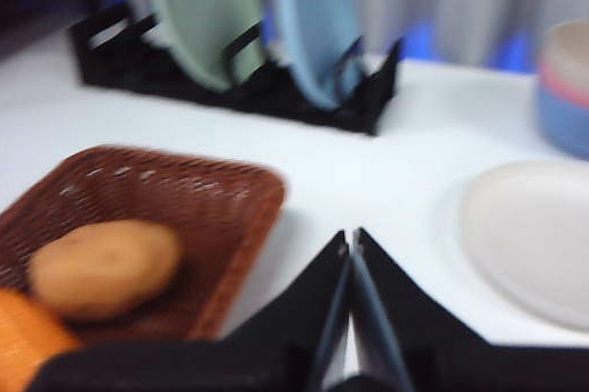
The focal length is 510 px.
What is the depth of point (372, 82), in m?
0.596
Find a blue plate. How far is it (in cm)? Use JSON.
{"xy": [316, 7], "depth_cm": 63.7}
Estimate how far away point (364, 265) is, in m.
0.107
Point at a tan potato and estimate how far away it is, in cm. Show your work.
Pixel: (105, 268)
Endpoints: (85, 225), (128, 310)
Size in pixels = √((128 − 85)² + (310 − 225)²) = 95 px
Physical size ≈ 6.5 cm
Depth = focal length × physical size / size in pixels = 510 × 6.5 / 95 = 34.9 cm
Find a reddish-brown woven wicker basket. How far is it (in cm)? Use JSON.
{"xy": [222, 205], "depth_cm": 44.5}
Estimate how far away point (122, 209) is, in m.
0.456
